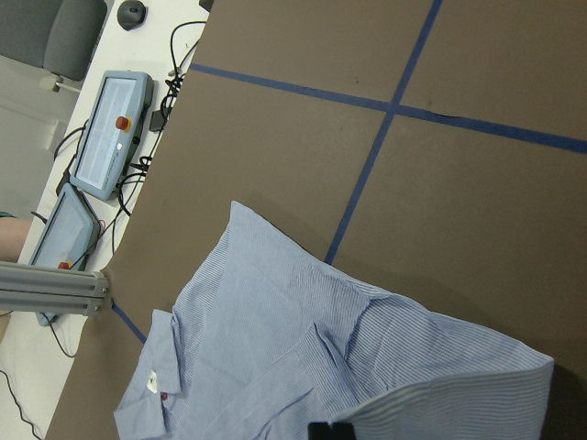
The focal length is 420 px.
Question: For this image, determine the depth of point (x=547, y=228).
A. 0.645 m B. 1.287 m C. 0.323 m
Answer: C. 0.323 m

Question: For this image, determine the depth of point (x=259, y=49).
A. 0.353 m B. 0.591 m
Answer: B. 0.591 m

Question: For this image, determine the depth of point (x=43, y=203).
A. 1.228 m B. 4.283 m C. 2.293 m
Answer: A. 1.228 m

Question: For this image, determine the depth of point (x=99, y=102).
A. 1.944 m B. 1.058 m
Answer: B. 1.058 m

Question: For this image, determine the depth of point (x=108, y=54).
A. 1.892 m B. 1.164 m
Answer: B. 1.164 m

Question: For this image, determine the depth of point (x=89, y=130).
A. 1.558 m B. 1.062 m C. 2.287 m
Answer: B. 1.062 m

